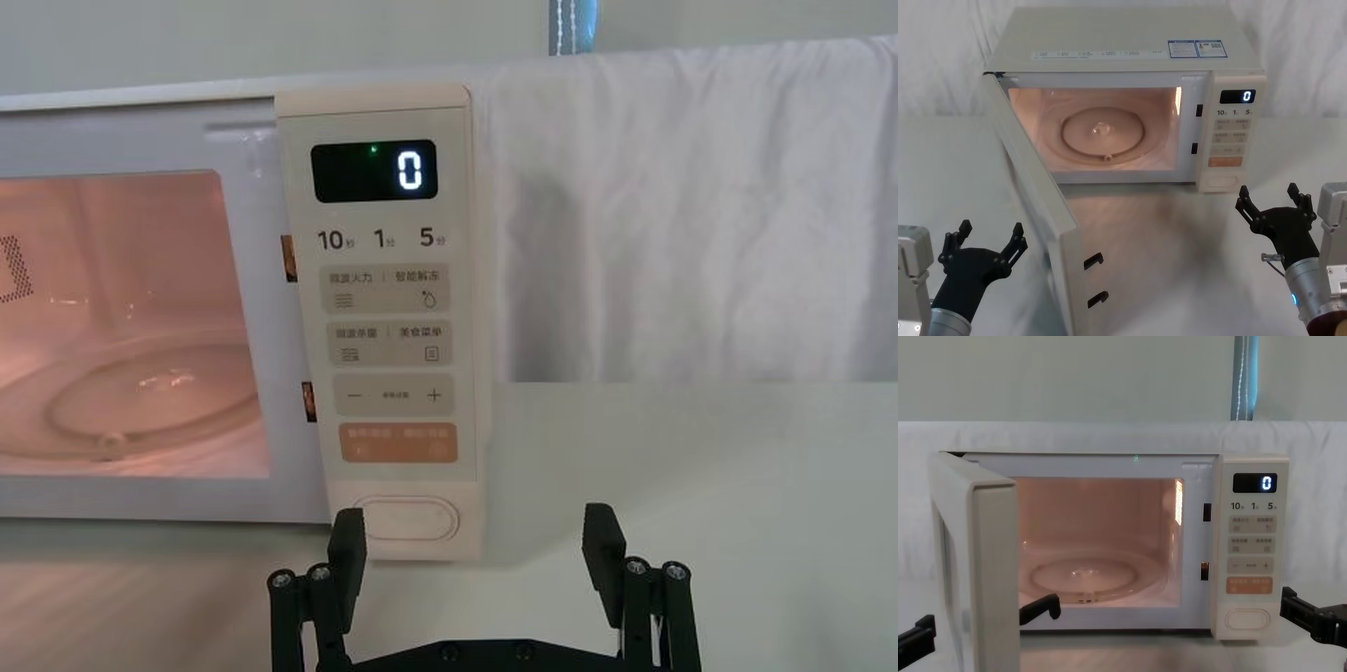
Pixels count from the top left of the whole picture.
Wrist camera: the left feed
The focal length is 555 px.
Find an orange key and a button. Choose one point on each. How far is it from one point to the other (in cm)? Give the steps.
Orange key: pixel (400, 441), depth: about 27.5 cm
Button: pixel (405, 519), depth: about 29.2 cm
Difference across the image: about 4.4 cm
Depth difference = 29.2 - 27.5 = 1.7 cm
Distance = sqrt(difference across the image^2 + depth difference^2) = sqrt(4.4^2 + 1.7^2) = 4.7 cm
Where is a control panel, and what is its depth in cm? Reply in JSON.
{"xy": [381, 350], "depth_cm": 25.9}
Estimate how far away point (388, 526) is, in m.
0.294
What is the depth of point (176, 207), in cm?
54.6
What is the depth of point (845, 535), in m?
0.327
